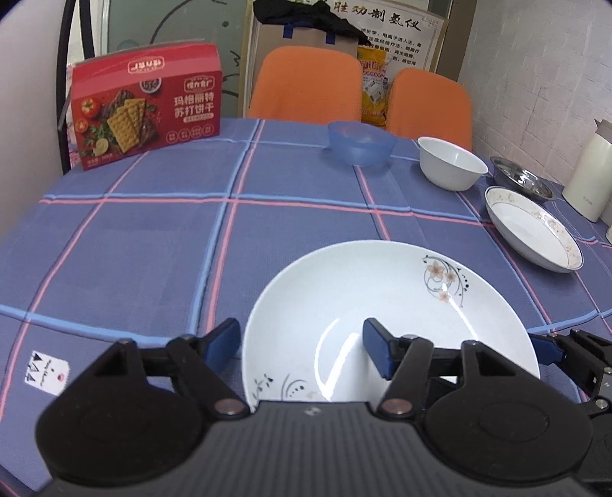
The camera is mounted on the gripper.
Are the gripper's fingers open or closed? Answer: Open
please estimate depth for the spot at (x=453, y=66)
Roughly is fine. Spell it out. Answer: one hundred fourteen centimetres
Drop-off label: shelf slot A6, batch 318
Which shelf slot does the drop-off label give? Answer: A6
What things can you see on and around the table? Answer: Plates, bowls, a red box, orange chairs
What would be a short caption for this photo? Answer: Robot gripper at a table with dishes
